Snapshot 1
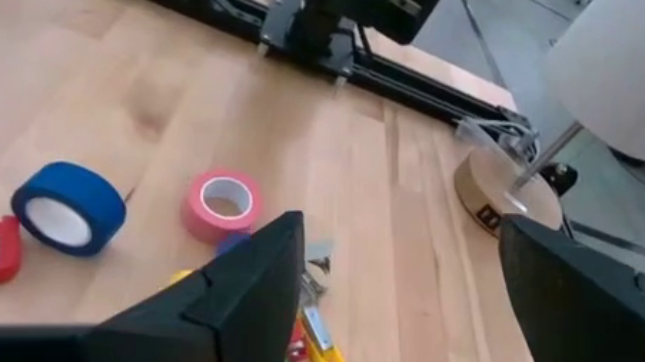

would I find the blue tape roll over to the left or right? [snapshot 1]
left
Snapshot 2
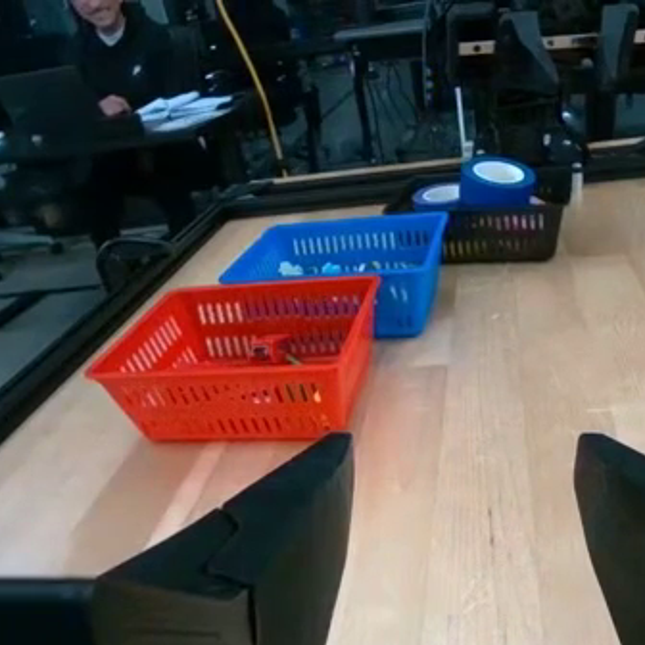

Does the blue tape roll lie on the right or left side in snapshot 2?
right
